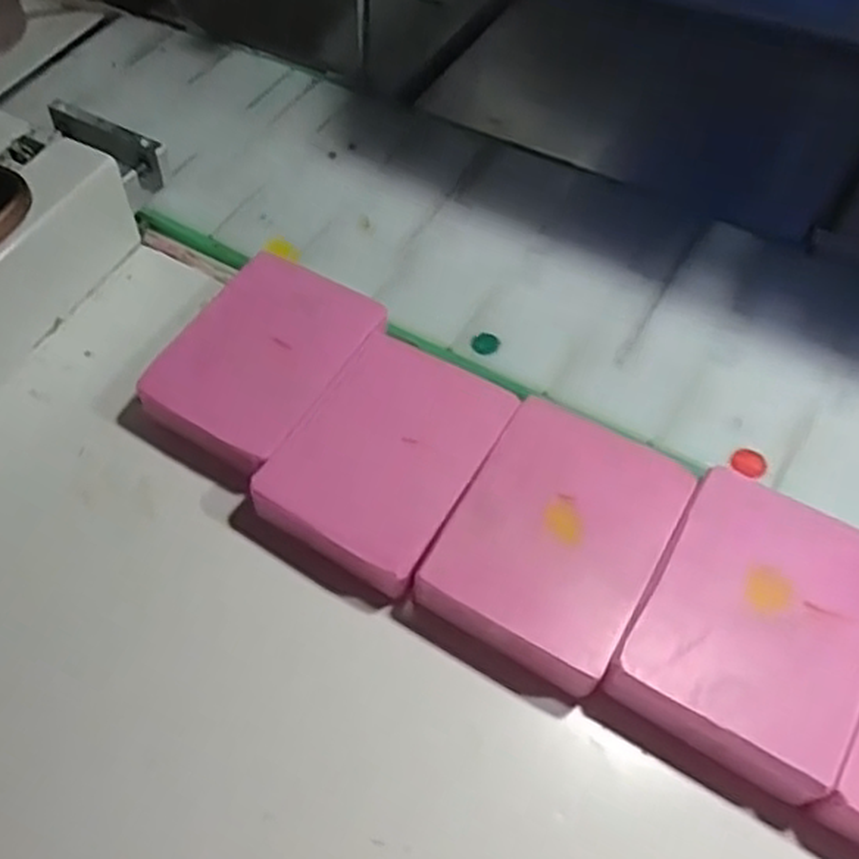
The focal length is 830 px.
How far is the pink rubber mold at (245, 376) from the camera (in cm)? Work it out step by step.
Edge pixels: (329, 279), (185, 438)
True span ≈ 7.7 cm
Span in the image = sqrt((329 - 185)^2 + (438 - 279)^2) = 215 px
Depth = focal length * true span / span in the image = 830 * 7.7 / 215 = 29.7 cm
